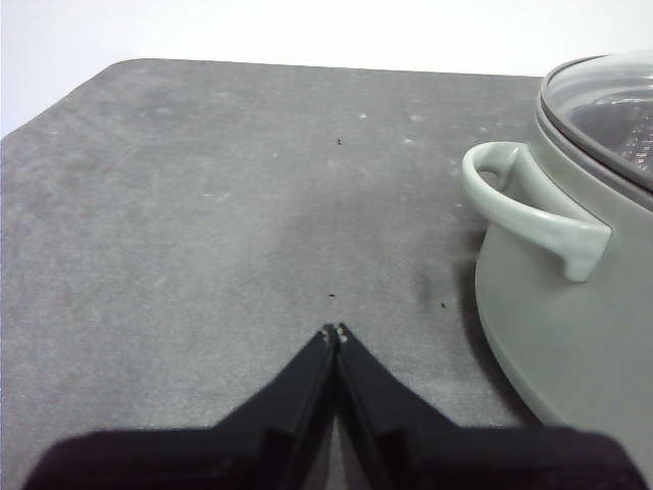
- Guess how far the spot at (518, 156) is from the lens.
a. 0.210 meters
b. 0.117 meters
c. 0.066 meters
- a
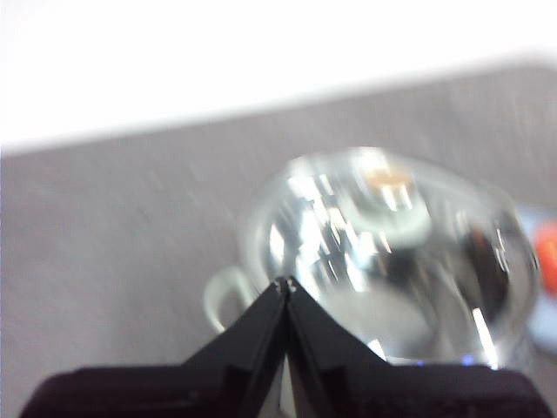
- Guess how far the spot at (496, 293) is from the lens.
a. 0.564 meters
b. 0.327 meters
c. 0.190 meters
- b
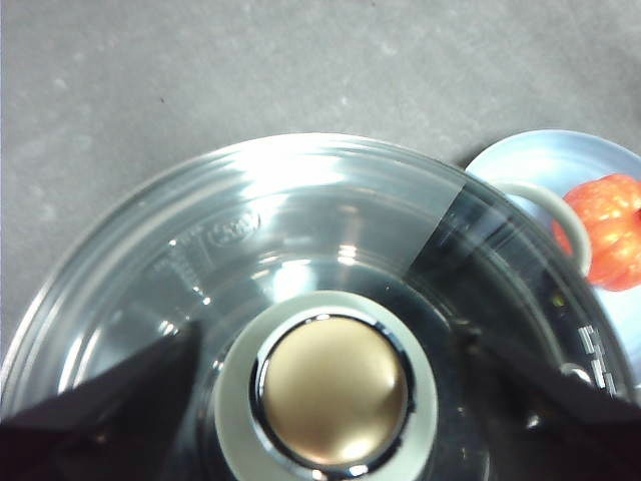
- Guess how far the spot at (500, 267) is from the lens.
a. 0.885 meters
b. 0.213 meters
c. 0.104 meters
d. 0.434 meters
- b
